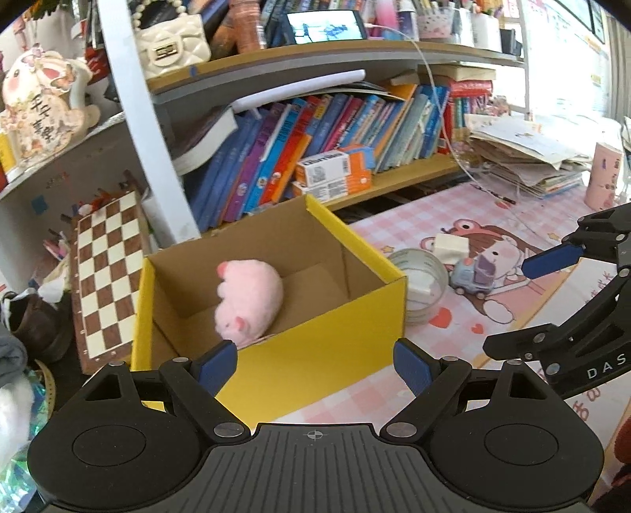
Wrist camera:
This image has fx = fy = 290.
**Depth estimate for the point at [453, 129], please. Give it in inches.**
About 25.5 inches from the camera.

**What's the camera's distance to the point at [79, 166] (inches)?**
19.5 inches.

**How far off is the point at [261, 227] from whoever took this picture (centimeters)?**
Roughly 38.6 centimeters from the viewpoint.

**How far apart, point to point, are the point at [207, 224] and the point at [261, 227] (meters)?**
roughly 0.185 meters

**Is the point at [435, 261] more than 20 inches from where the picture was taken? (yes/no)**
No

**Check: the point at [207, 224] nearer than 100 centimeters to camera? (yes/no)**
Yes

